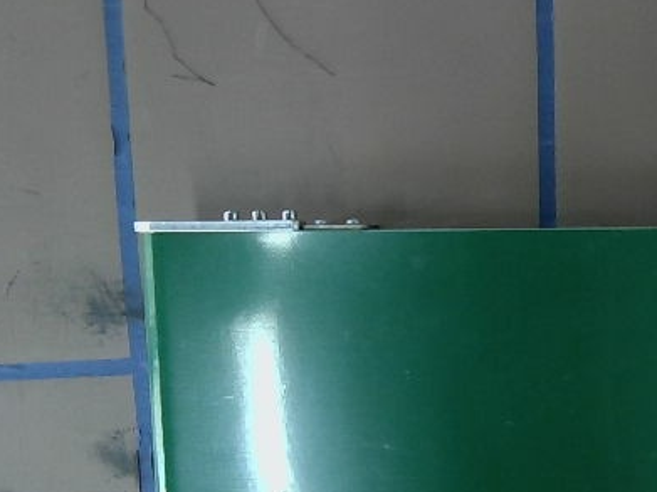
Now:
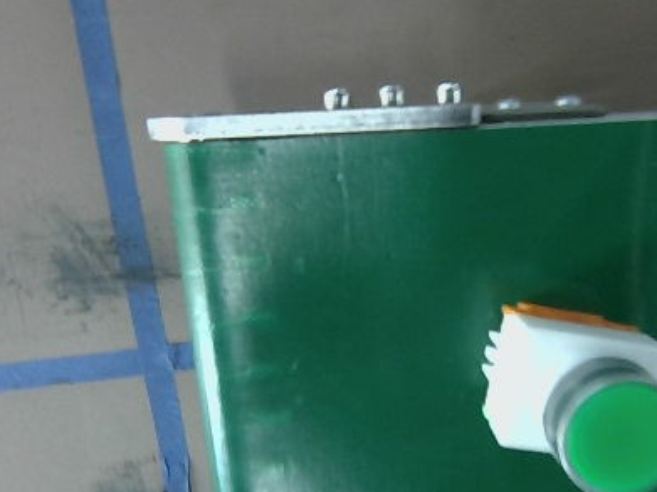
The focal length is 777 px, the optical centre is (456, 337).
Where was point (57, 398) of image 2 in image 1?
[80, 386]
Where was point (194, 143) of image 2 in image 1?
[154, 234]
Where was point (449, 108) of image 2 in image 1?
[286, 222]
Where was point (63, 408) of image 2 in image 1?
[82, 392]
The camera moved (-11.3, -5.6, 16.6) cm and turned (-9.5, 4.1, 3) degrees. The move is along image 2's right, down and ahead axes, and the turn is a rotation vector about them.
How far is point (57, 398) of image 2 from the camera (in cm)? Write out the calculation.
In image 1: (80, 386)
Lens distortion: small
With the camera's turn undone = (80, 386) rotated by (9.5, -4.1, -3) degrees = (8, 278)
Shift in y = 278 - 398 = -120 px
Pixels from centre = 278 - 337 = -59 px
Depth = (focal length * move down - pixels from centre * move ahead) / shift = (777 * (-5.6) - (-59) * 16.6) / (-120) = (-4351.2 - (-979.4)) / (-120) = -3371.8 / (-120) = 28.1 cm
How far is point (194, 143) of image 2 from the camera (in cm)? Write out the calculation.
In image 1: (154, 234)
Lens distortion: small
With the camera's turn undone = (154, 234) rotated by (9.5, -4.1, -3) degrees = (67, 112)
Shift in x = 67 - 194 = -127 px
Pixels from centre = 67 - 456 = -389 px
Depth = (focal length * move right - pixels from centre * move ahead) / shift = (777 * (-11.3) - (-389) * 16.6) / (-127) = (-8780.1 - (-6457.4)) / (-127) = -2322.7 / (-127) = 18.3 cm
